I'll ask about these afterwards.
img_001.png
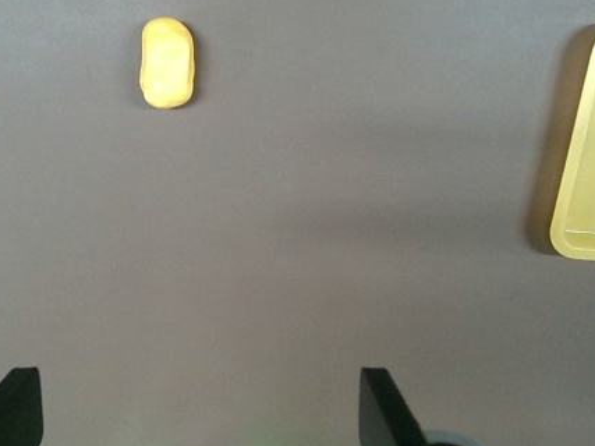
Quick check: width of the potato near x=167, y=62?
The physical width of the potato near x=167, y=62 comes out to 0.057 m.
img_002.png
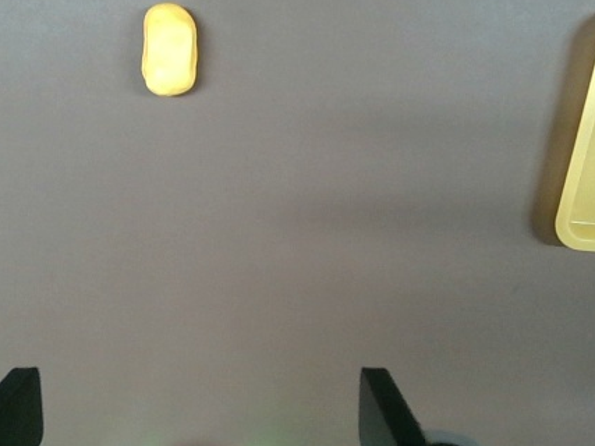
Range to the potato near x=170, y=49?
From the lens, the potato near x=170, y=49 is about 0.534 m away.
